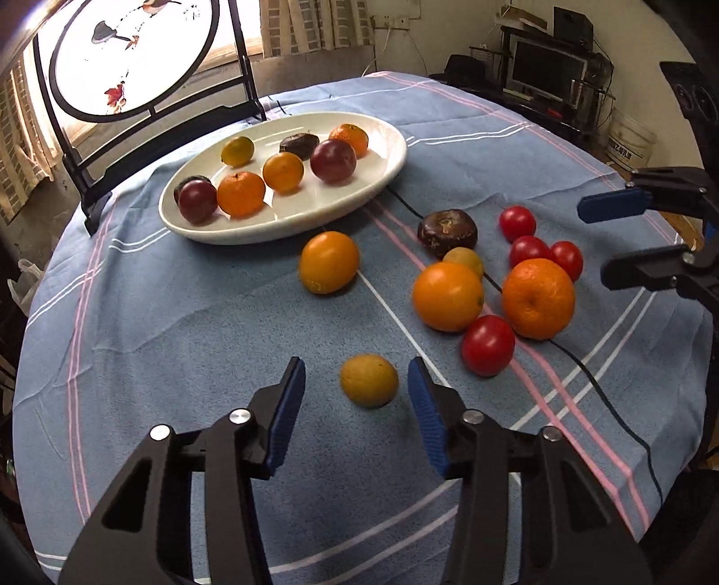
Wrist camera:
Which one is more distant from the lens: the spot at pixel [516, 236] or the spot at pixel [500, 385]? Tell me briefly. The spot at pixel [516, 236], I'd say.
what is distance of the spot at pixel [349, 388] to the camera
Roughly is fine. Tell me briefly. The spot at pixel [349, 388] sits about 12 centimeters away.
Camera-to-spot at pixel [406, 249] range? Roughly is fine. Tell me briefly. About 19 centimeters from the camera.
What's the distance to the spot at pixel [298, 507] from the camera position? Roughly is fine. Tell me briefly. The spot at pixel [298, 507] sits about 10 centimeters away.
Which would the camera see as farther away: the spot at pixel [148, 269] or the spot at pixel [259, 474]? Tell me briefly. The spot at pixel [148, 269] lies farther out.
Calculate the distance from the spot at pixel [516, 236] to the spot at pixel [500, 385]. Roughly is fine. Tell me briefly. About 12 centimeters.
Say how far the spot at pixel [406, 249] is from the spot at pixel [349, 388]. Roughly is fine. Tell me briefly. Close to 11 centimeters.
